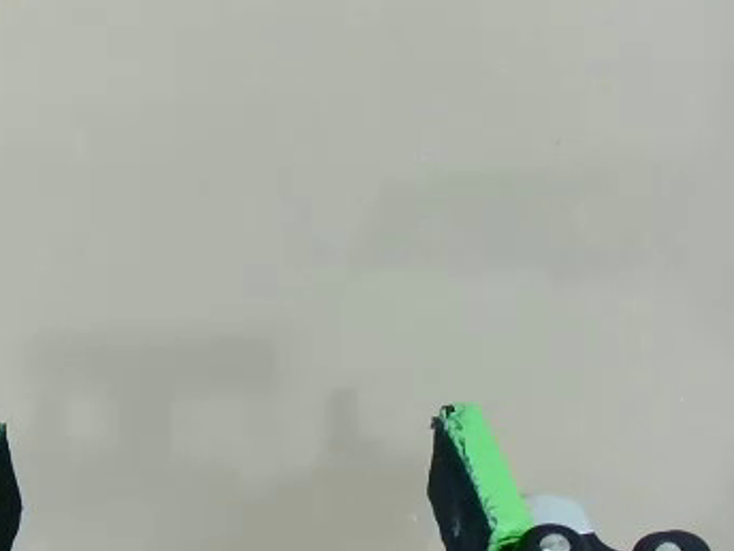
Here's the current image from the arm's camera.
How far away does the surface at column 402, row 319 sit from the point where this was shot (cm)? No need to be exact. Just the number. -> 25
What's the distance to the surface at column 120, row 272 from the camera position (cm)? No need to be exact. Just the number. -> 25
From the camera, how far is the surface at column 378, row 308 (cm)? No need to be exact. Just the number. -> 25
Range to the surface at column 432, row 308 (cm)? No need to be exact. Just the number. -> 25
